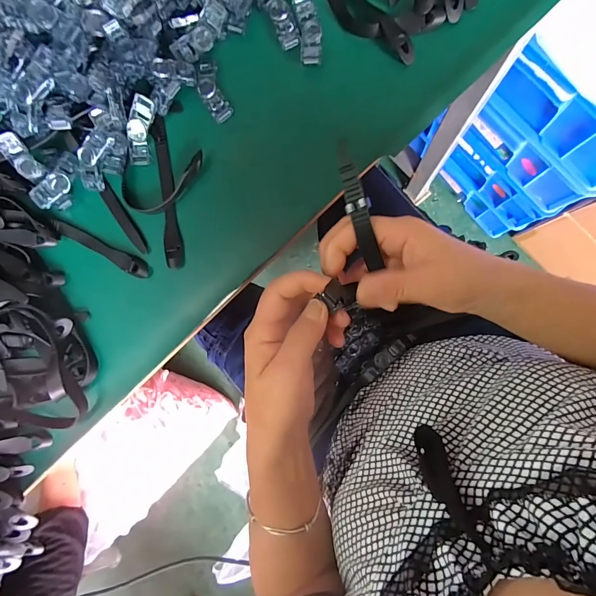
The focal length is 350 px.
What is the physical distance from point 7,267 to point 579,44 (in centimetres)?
109.2

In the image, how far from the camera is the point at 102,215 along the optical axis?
358 millimetres

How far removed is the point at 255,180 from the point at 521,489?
313mm

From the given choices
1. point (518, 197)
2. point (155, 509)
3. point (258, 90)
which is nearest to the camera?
point (258, 90)

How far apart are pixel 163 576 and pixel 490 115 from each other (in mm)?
1601

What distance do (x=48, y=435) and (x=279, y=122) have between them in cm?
38.8

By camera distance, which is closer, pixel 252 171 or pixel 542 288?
pixel 542 288

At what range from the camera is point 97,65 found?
0.328 m

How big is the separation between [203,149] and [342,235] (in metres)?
0.183

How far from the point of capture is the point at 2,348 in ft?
1.172

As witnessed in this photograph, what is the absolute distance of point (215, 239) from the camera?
1.135 ft

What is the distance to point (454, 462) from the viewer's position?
0.249 metres

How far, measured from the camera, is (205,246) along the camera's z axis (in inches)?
13.59

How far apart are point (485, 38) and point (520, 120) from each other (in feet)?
1.294

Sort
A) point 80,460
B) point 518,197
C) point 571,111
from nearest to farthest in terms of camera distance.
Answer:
point 571,111 → point 518,197 → point 80,460

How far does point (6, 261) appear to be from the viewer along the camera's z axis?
0.345m

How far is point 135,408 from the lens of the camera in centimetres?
85.3

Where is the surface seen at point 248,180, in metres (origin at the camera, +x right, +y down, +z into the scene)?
(-0.048, -0.113, 0.343)

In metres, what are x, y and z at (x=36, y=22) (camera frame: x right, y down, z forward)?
(-0.209, -0.220, 0.289)

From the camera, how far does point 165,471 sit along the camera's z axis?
0.927 meters

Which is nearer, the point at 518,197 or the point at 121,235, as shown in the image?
the point at 121,235

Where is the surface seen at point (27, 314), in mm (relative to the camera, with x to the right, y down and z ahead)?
(-255, 16, 335)
